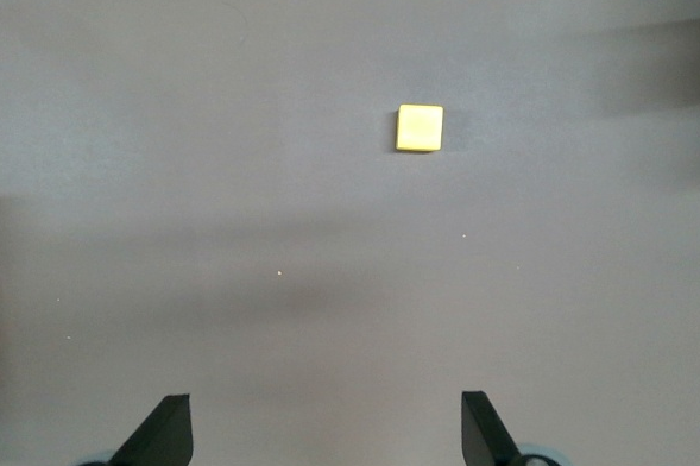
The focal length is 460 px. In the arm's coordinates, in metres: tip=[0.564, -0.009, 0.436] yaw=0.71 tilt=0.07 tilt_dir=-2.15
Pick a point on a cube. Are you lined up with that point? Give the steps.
Cube: pixel (421, 128)
Spot straight below the gripper: (368, 234)
Offset right in the image ≈ 0.063 m
Offset up in the image ≈ 0.128 m
Image right, in the arm's axes = (cos(yaw), sin(yaw)) = (cos(0.71), sin(0.71)) = (0.758, 0.652)
Image up, in the arm's axes = (-sin(yaw), cos(yaw)) = (-0.652, 0.758)
Move = offset right × image right + offset up × image up = 0.063 × (0.758, 0.652) + 0.128 × (-0.652, 0.758) = (-0.036, 0.138) m
Goal = tip + move = (0.564, -0.009) + (-0.036, 0.138) = (0.528, 0.129) m
Distance to move = √((-0.036)² + 0.138²) = 0.143 m
Lined up (within 0.02 m)? 0.143 ≥ 0.02, so no
